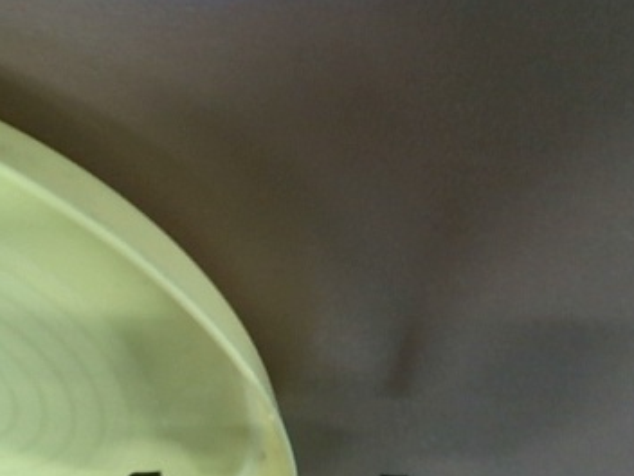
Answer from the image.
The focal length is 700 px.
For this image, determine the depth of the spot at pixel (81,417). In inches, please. About 6.5 in
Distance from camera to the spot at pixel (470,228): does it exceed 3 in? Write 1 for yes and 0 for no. 1
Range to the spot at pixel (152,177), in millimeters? About 123 mm
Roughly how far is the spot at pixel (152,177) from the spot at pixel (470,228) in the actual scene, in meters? About 0.057 m
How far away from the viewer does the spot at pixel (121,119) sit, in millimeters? About 116 mm
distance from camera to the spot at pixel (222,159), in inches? About 4.7 in
